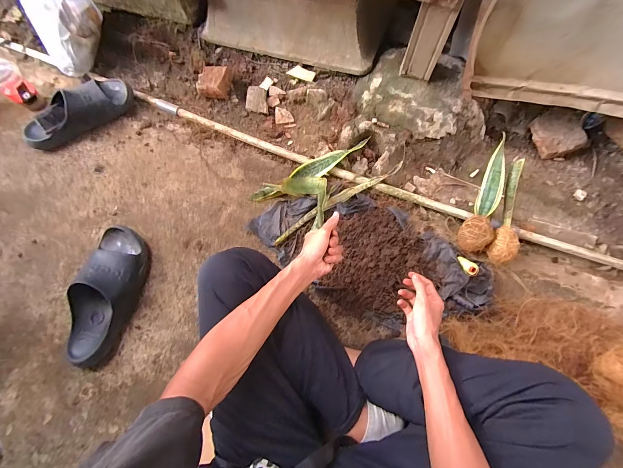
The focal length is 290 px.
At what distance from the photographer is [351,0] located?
2.241ft

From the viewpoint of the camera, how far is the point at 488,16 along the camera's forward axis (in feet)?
1.923

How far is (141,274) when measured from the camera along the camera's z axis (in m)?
0.684

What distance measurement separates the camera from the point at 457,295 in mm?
658

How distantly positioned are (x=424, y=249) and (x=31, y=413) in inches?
37.44

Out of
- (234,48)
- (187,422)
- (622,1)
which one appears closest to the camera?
(187,422)

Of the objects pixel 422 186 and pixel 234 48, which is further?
pixel 234 48

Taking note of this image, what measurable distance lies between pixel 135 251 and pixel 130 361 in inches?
9.78

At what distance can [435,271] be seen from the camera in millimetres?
674

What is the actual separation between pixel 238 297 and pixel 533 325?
2.022 feet

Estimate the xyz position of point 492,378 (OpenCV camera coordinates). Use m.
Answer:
(0.275, 0.219, 0.433)

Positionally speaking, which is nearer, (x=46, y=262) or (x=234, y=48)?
(x=46, y=262)

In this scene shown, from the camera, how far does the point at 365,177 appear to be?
75.2 cm

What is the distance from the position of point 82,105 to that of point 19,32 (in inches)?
20.82

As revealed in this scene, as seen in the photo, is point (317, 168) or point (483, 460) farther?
point (317, 168)

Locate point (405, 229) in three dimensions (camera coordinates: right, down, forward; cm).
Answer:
(23.3, -1.2, 71.1)

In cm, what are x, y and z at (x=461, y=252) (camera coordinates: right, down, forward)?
(36.7, 4.5, 69.6)

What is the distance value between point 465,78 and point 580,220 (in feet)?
1.551

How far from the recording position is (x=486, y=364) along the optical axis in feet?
1.510

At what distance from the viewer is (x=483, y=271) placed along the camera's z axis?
2.209 ft

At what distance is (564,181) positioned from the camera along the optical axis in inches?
30.42

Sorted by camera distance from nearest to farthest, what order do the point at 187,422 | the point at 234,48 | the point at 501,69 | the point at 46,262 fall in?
the point at 187,422 < the point at 501,69 < the point at 46,262 < the point at 234,48

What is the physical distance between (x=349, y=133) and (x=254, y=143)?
0.263 metres
